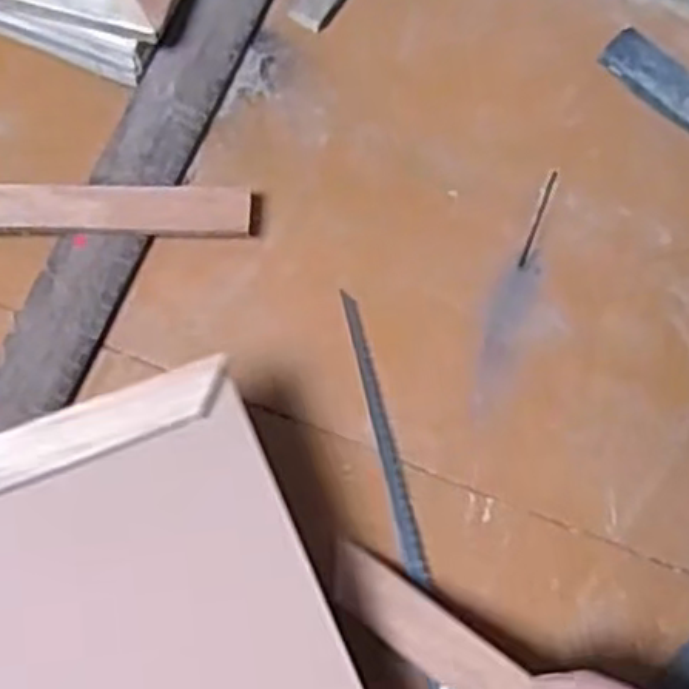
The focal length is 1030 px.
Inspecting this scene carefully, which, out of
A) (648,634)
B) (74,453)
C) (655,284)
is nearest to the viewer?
(74,453)

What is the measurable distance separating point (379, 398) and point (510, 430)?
0.078 m

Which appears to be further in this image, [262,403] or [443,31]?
[443,31]

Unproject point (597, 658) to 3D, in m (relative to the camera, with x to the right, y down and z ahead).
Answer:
(0.135, 0.169, 0.562)

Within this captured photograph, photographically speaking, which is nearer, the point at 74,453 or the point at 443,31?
the point at 74,453

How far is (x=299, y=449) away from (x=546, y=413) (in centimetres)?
14.6

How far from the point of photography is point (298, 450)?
58.8cm

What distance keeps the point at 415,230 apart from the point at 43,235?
0.226m

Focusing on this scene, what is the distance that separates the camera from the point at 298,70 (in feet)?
2.184

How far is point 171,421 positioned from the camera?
1.592 ft

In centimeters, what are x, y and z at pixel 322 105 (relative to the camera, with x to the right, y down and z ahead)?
(-1.4, -15.0, 65.7)

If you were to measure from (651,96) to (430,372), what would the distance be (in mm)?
227

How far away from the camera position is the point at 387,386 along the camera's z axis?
60.7 centimetres

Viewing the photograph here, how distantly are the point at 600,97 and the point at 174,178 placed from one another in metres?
0.270

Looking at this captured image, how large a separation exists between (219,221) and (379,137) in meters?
0.118

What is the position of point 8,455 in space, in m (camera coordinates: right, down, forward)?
(-0.157, 0.052, 0.469)

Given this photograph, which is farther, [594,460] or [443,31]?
[443,31]

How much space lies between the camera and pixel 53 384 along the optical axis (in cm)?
57.8

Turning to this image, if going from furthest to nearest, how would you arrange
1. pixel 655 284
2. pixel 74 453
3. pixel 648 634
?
pixel 655 284
pixel 648 634
pixel 74 453

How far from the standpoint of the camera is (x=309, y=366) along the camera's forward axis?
60.8 cm

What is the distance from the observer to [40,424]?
0.474m

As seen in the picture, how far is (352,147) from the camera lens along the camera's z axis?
0.650 m

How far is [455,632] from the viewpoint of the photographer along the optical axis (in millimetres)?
515
